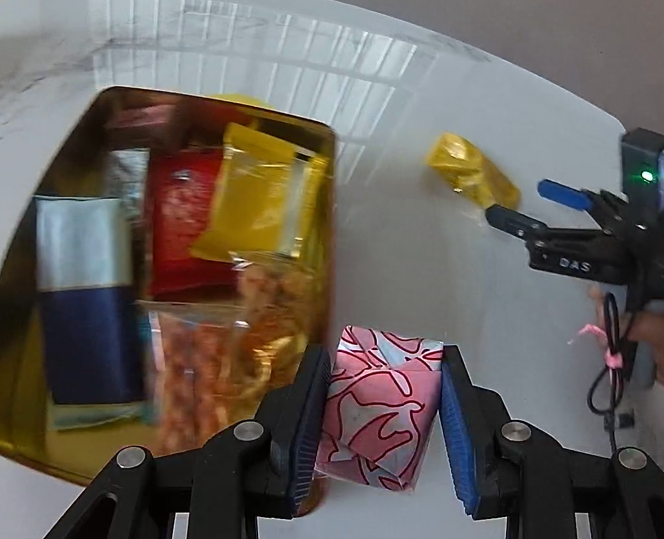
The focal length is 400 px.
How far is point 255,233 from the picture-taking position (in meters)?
0.229

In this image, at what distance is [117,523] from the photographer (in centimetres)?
4.9

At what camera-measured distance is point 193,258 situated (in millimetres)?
222

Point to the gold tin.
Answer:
[0, 331]

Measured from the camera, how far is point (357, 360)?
116mm

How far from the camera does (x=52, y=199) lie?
17.4 centimetres

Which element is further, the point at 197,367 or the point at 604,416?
the point at 604,416

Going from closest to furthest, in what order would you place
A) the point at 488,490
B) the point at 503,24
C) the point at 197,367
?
the point at 488,490
the point at 197,367
the point at 503,24

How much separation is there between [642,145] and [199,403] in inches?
11.64

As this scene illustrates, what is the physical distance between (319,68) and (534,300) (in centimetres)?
31.0

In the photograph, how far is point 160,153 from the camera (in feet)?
0.822

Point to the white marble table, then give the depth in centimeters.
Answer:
[442,87], 42.6 centimeters

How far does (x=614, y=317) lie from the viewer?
0.240 meters

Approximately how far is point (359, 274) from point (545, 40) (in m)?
1.284

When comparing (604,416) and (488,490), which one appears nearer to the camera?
(488,490)

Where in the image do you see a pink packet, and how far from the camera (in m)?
[378, 408], 0.105 m

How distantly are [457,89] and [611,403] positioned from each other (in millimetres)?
389

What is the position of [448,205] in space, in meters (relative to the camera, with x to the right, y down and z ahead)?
(0.099, -0.055, 0.325)

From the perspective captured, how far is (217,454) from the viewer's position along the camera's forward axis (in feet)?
0.227

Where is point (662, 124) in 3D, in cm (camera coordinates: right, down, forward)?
(154.9, -68.8, 130.0)
